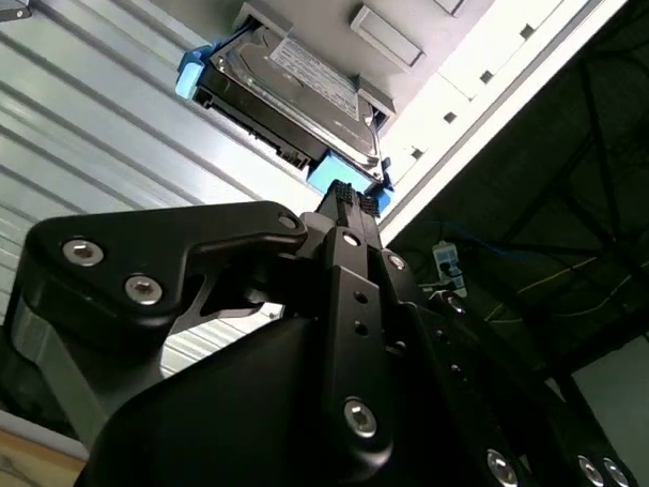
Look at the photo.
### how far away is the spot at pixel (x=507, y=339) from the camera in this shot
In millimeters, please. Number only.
1571

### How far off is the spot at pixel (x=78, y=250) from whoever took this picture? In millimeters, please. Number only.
72

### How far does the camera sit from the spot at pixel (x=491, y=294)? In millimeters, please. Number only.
1463

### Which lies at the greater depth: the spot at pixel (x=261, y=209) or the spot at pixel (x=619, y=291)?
spot at pixel (x=619, y=291)

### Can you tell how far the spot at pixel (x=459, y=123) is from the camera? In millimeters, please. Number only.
349

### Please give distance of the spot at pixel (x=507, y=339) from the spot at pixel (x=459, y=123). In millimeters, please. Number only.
1422

